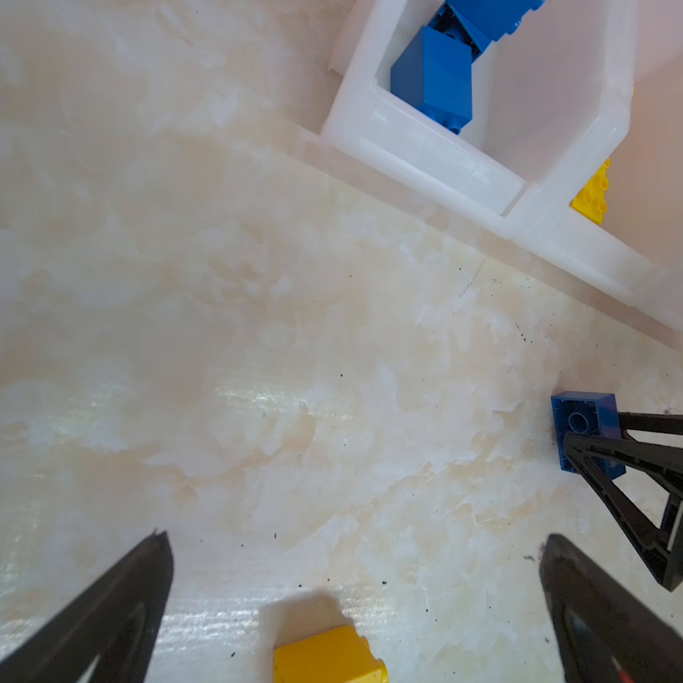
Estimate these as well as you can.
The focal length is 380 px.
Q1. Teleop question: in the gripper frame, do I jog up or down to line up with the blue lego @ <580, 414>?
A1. In the gripper's frame, pointing straight at the blue lego @ <580, 414> requires the gripper to move down.

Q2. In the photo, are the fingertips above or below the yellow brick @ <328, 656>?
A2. In the photo, the fingertips are above the yellow brick @ <328, 656>.

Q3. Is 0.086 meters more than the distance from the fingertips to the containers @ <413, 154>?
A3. No

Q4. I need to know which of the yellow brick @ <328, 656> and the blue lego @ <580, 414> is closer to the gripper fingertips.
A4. Between the yellow brick @ <328, 656> and the blue lego @ <580, 414>, my fingertips are closest to the yellow brick.

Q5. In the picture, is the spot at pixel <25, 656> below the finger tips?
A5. Yes.

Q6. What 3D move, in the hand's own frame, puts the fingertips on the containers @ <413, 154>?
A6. The hand-frame displacement from the fingertips to the containers @ <413, 154> is 0.029 meters right, 0.078 meters up and 0.134 meters forward.

